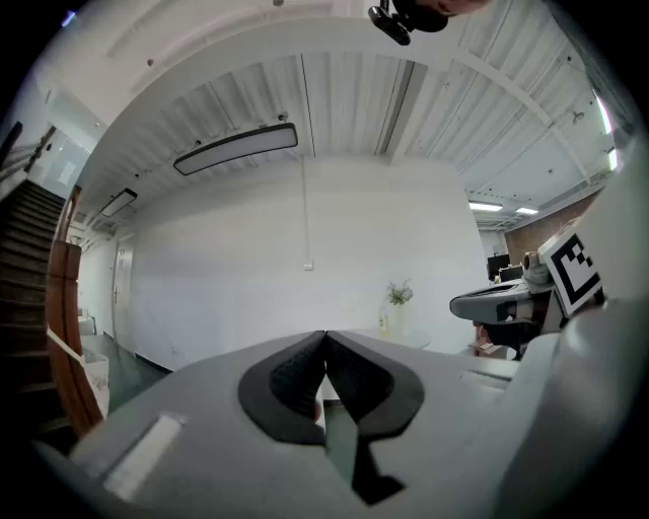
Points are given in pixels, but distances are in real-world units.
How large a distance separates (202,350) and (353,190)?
2.349 metres

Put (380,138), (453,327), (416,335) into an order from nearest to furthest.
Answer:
(416,335) → (453,327) → (380,138)

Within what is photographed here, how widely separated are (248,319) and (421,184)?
2302 millimetres

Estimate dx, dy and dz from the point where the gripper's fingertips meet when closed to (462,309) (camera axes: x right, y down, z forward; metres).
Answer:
(0.170, 0.011, 0.042)

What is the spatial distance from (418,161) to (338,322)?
2.086 meters

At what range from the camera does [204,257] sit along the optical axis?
1427mm

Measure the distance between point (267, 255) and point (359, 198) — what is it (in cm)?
106.8

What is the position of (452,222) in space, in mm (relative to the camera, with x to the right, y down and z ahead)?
(1421, -409, 1376)

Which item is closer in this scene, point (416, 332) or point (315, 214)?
point (416, 332)

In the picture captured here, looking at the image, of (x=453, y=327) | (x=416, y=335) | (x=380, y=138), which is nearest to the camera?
(x=416, y=335)

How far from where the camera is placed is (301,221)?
1439mm

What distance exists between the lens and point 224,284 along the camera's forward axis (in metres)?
1.363

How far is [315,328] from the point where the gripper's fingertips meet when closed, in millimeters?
1270

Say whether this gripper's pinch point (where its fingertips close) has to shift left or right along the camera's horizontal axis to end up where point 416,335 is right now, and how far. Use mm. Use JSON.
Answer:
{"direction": "right", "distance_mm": 614}

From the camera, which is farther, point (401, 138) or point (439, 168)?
point (439, 168)

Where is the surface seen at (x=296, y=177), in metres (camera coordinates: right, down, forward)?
(-0.297, -0.892, 1.544)

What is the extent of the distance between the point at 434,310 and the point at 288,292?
137.1 cm

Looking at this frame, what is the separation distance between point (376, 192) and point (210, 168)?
6.582 feet

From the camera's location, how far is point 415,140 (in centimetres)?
138.3

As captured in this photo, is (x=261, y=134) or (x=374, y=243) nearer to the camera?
(x=261, y=134)

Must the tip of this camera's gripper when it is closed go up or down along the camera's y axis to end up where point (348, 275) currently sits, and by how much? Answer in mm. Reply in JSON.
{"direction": "down", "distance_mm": 85}

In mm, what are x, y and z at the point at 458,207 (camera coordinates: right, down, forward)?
(1588, -616, 1410)

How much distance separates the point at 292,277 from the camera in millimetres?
1345

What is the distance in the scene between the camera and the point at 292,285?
133.1 cm

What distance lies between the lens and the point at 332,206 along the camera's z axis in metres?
1.454

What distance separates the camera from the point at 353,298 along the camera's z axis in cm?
128.5

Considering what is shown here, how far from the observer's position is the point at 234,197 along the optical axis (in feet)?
5.074
